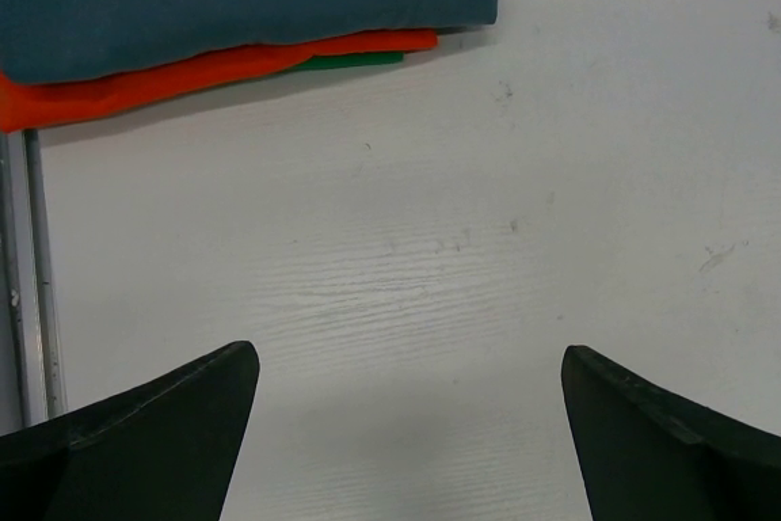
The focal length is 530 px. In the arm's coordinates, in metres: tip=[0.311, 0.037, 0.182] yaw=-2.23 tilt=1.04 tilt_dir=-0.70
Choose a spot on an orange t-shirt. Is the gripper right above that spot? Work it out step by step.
Orange t-shirt: pixel (29, 106)
Spot straight below the gripper: (398, 365)
Error right in the image ≈ -0.200 m
Error up in the image ≈ 0.134 m
Image right, in the arm's axes = (cos(yaw), sin(yaw)) = (cos(-2.23), sin(-2.23)) = (-0.612, -0.790)
Image up, in the arm's axes = (-sin(yaw), cos(yaw)) = (0.790, -0.612)
Move = error right · image right + error up · image up = -0.200 · (-0.612, -0.790) + 0.134 · (0.790, -0.612) = (0.228, 0.076) m
New position = tip + move = (0.311, 0.037) + (0.228, 0.076) = (0.539, 0.113) m
Distance to move = √(0.228² + 0.076²) = 0.240 m
Lined up (within 0.02 m)? 0.240 ≥ 0.02, so no
